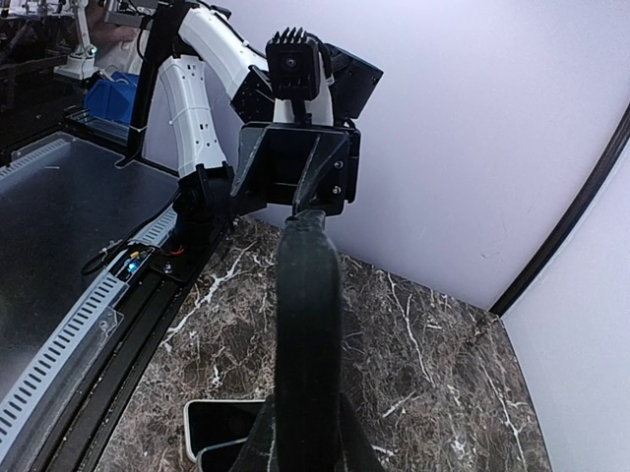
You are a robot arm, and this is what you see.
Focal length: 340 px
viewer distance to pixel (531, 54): 50.8cm
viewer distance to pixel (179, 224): 51.5cm
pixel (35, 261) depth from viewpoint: 38.5cm
